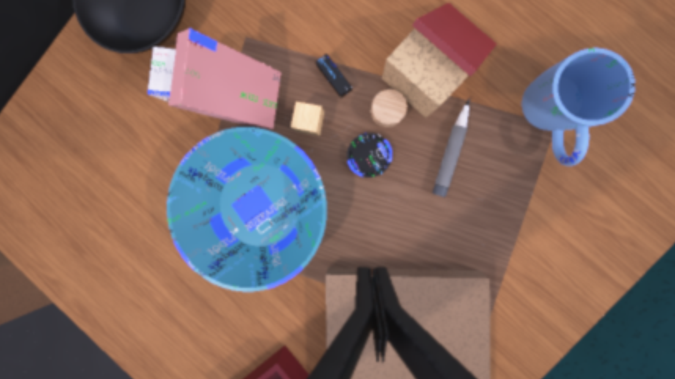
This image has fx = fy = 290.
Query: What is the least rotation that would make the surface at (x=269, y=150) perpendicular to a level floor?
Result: 37°
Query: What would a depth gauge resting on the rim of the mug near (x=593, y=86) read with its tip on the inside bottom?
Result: 5.4cm
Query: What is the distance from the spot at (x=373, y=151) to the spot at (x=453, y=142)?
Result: 9.3cm
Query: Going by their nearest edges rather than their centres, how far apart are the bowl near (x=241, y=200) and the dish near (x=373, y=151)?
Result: 5.1cm
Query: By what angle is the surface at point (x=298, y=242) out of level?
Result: 53°
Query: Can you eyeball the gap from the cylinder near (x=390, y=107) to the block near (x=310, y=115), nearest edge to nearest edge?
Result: 5.8cm
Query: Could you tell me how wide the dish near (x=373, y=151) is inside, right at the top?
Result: 4.8cm
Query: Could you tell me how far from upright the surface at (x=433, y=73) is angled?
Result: 90°
